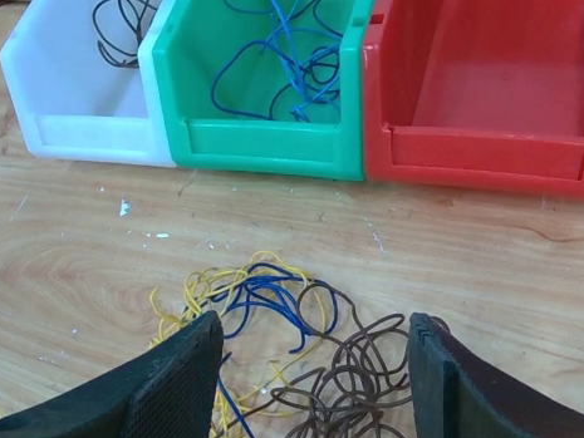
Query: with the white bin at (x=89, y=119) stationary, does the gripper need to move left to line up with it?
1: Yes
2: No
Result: 1
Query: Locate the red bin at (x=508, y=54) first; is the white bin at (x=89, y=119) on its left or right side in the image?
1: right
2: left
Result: 2
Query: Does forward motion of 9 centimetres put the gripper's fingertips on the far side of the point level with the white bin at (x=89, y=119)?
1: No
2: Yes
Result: 1
